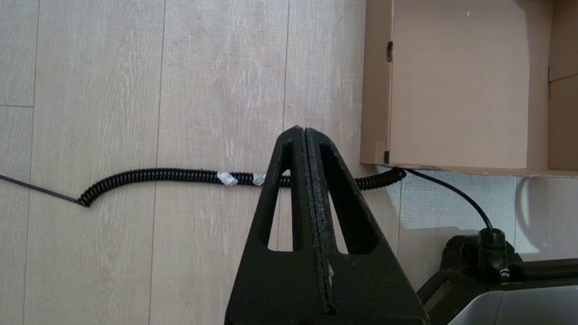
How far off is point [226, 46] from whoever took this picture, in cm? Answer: 63.1 cm
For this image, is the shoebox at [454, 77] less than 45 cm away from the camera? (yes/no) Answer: No
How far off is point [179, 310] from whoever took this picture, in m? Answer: 0.623 m
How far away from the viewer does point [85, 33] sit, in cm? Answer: 60.4 cm
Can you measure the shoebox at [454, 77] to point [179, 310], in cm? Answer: 61.9 cm
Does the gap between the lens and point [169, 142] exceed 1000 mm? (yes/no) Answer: No
